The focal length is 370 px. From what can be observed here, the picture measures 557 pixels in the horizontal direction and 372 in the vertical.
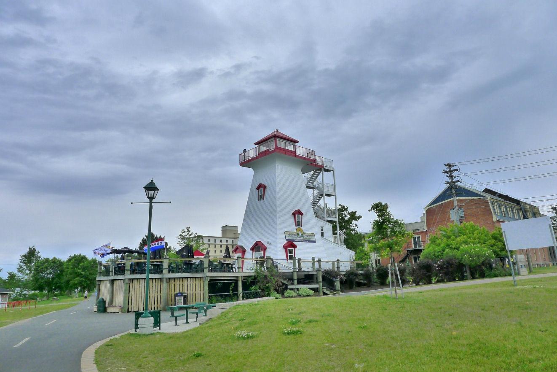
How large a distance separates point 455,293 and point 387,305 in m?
3.45

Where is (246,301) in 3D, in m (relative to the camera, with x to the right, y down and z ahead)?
(-1.57, 5.72, 18.08)

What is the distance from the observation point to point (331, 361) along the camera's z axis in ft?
25.1

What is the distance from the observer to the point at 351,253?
1575 inches

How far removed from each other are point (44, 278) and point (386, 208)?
73250 mm

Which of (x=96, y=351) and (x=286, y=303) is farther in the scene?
(x=286, y=303)

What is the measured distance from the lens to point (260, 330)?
1090 centimetres

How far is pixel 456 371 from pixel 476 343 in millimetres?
1589

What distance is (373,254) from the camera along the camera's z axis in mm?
50375

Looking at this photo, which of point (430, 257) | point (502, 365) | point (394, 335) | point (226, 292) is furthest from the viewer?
point (430, 257)

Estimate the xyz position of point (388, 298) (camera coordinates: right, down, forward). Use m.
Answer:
(4.42, 4.54, 14.73)

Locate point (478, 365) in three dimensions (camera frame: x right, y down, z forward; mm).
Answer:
(3487, 3120, 6363)

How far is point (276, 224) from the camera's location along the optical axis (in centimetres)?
3316

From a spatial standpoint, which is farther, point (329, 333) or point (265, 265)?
point (265, 265)

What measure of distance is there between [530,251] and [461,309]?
1779 inches

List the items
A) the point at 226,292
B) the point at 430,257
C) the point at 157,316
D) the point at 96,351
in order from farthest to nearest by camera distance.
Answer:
the point at 430,257 → the point at 226,292 → the point at 157,316 → the point at 96,351

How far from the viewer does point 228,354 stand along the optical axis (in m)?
8.93

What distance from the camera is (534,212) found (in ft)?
200

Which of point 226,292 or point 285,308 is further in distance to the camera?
point 226,292

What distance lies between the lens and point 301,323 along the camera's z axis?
11250 millimetres

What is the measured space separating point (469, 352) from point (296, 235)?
27.2 meters

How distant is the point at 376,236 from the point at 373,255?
1268 inches

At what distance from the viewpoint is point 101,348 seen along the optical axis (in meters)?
11.1
